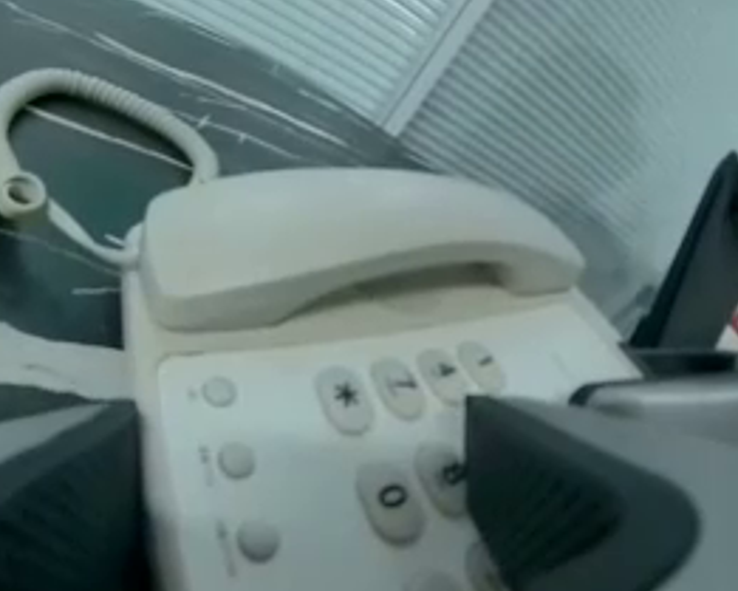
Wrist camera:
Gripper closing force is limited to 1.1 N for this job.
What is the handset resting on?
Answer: The handset is resting on the base of the telephone.
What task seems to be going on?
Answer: The gripper seems to be reaching toward a desk telephone, perhaps to press a button or handle it.
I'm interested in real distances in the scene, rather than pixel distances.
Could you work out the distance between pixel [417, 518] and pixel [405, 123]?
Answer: About 675 mm, straight-line.
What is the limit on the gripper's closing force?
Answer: 1.1 N
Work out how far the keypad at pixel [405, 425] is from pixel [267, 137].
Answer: Looks like 284 mm.
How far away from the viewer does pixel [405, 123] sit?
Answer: Depth: 679 mm.
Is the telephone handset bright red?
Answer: No, the handset is a pale off-white colour.
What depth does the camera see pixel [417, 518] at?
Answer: Somewhere near 96 mm.
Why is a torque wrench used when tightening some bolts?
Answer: It lets the user tighten a bolt to a set torque so it is neither too loose nor too tight.
